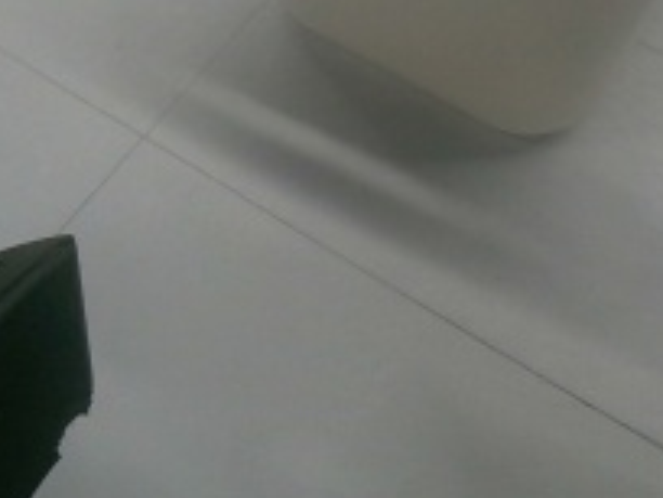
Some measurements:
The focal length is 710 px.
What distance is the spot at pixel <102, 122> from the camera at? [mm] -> about 184 mm
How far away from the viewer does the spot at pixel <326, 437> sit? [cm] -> about 15.1 cm
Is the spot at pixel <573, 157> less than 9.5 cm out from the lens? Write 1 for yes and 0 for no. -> 0
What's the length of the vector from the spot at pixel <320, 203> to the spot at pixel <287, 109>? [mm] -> about 28 mm
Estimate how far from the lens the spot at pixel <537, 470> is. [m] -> about 0.146 m
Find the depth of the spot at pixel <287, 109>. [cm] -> about 18.2 cm
